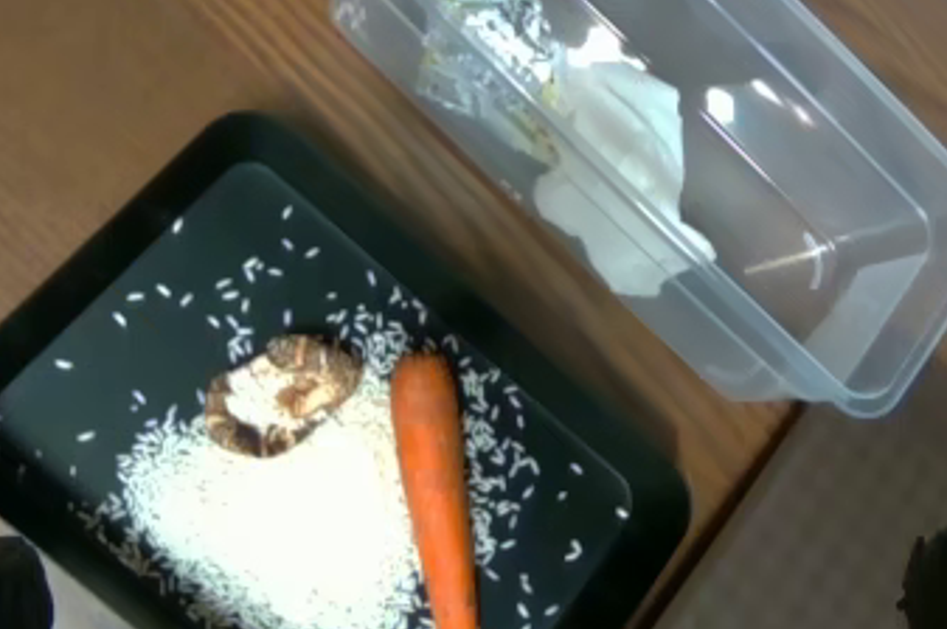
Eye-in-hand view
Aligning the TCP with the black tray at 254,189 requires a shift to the left.
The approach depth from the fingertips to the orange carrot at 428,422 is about 25 cm.
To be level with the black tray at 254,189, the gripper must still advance 32 cm.
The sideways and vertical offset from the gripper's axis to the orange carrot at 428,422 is 2 cm to the left and 16 cm down.
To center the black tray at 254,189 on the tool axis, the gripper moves 10 cm to the left and 8 cm down.
